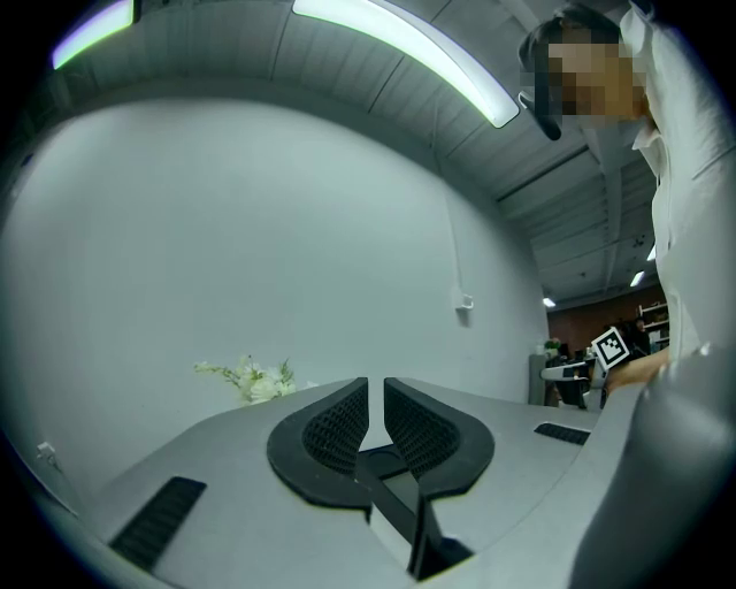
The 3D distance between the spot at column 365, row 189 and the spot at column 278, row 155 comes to 371 millimetres.
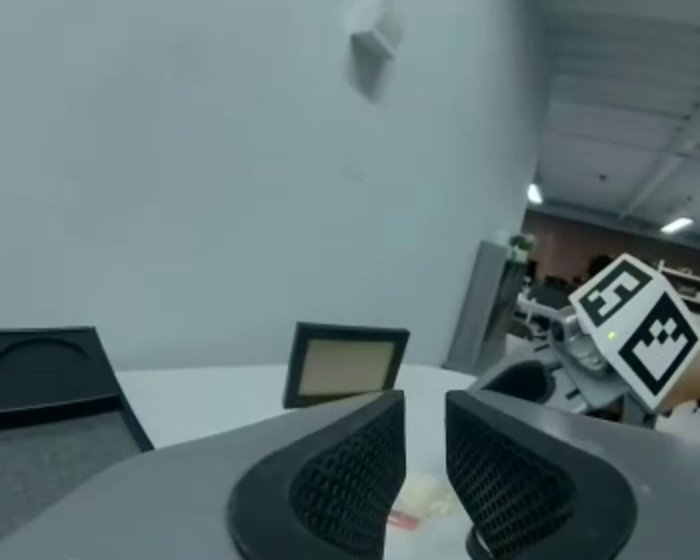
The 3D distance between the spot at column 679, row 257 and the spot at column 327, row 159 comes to 5089 millimetres.
